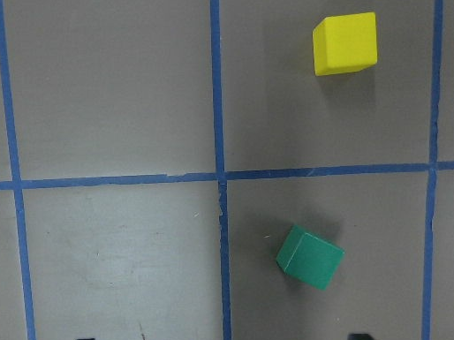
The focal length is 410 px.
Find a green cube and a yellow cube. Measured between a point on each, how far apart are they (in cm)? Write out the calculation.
Green cube: pixel (311, 259), depth ≈ 43.7 cm
Yellow cube: pixel (344, 40), depth ≈ 40.7 cm
Gap across the image ≈ 22.2 cm
Depth gap = 43.7 - 40.7 = 3.0 cm
Total distance = √(gap across the image² + depth gap²) = √(22.2² + 3.0²) = 22.4 cm
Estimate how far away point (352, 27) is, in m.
0.40
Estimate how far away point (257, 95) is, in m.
0.46
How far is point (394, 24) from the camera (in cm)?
44.7
